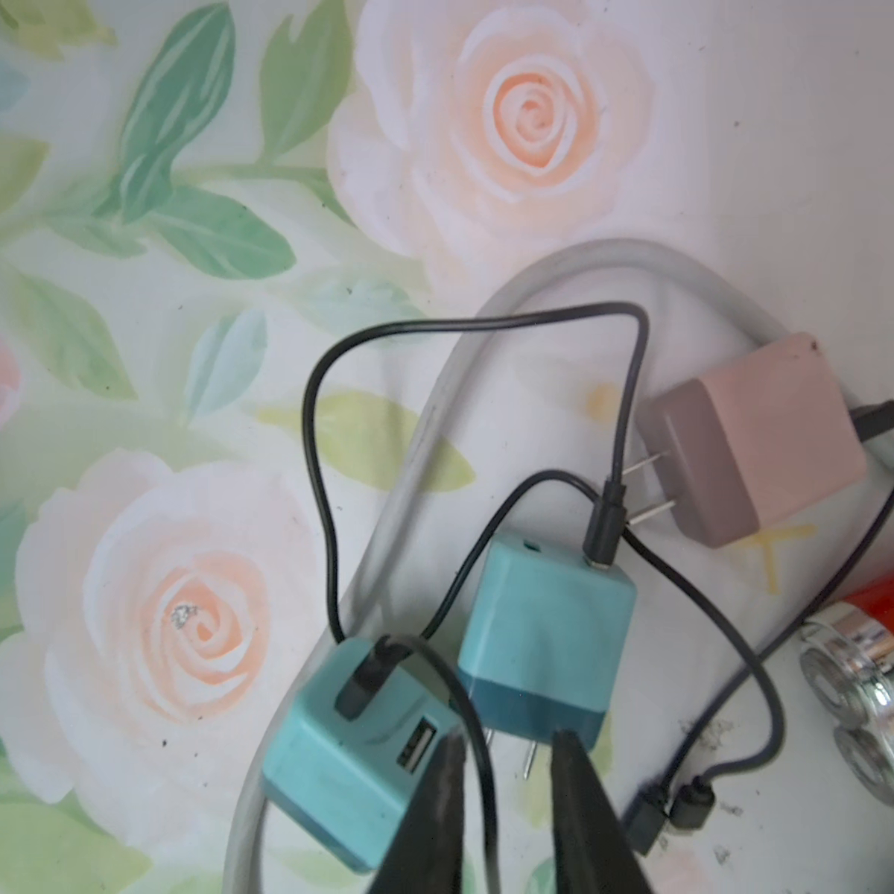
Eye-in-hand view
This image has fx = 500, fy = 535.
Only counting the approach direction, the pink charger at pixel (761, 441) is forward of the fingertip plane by 2.1 inches.
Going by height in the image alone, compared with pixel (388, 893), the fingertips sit higher.
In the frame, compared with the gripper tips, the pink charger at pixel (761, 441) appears higher.
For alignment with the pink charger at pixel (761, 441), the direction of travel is right.
